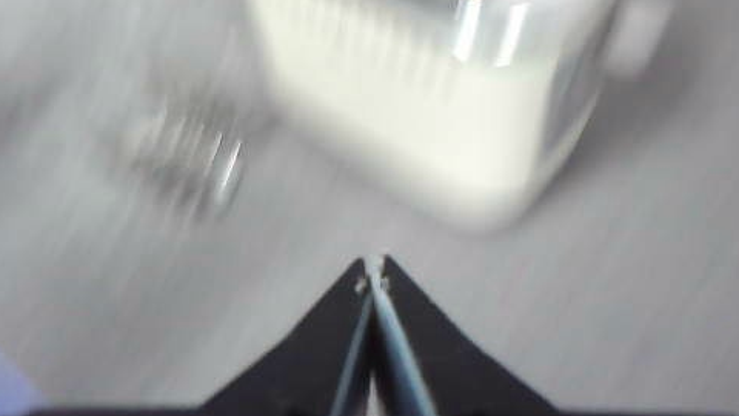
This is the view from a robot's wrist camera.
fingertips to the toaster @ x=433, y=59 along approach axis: 29.3 centimeters
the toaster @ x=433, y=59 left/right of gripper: right
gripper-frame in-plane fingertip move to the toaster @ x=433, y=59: right: 3.4 centimeters, down: 3.0 centimeters
